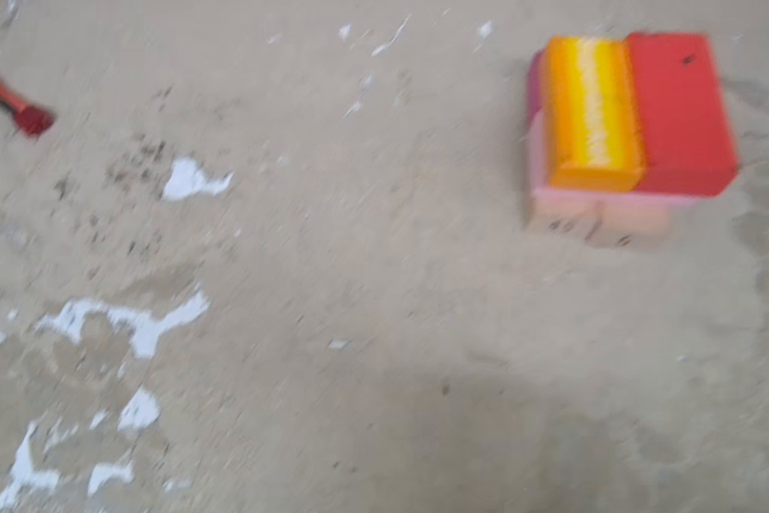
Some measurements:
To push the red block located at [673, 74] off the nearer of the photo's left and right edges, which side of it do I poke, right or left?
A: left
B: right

A

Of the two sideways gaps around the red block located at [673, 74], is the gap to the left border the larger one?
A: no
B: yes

B

